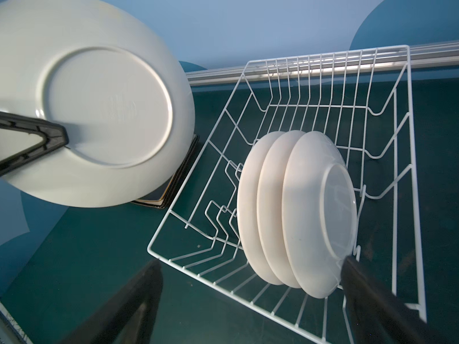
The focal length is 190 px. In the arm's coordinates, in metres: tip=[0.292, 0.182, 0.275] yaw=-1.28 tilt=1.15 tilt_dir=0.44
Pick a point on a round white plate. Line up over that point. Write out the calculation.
Round white plate: at (104, 104)
Going straight down, the gripper lands at: (299, 300)
Error right in the picture ≈ -0.135 m
Error up in the picture ≈ 0.138 m
Picture right, in the arm's axes = (cos(yaw), sin(yaw)) = (cos(-1.28), sin(-1.28)) = (0.287, -0.958)
Picture up, in the arm's axes = (-sin(yaw), cos(yaw)) = (0.958, 0.287)
Move = error right * picture right + error up * picture up = -0.135 * (0.287, -0.958) + 0.138 * (0.958, 0.287) = (0.093, 0.169) m
Target = tip + move = (0.292, 0.182) + (0.093, 0.169) = (0.385, 0.351) m
Distance to move = sqrt(0.093^2 + 0.169^2) = 0.193 m
Lined up before the move (within 0.02 m)? 0.193 >= 0.02, so no
